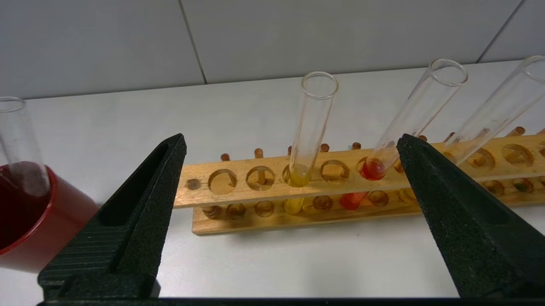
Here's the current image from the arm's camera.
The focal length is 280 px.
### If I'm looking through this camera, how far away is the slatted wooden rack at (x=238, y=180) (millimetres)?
218 mm

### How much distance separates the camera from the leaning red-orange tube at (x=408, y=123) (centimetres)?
16.6 cm

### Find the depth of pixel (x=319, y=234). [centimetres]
28.3 cm

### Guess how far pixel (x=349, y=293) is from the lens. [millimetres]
252 mm

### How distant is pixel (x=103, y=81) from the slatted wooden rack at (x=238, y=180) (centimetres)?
29.9 cm

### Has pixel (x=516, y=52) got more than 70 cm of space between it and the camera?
No

